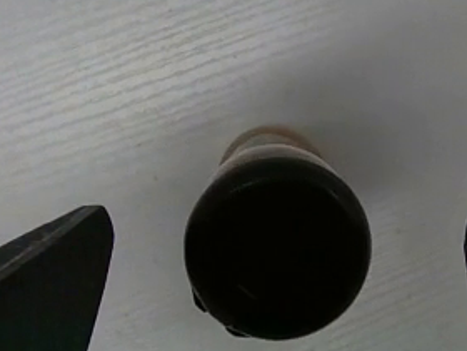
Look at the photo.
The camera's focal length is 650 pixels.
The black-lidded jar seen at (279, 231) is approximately 4.0 cm in width.
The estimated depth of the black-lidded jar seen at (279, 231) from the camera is 13.5 cm.
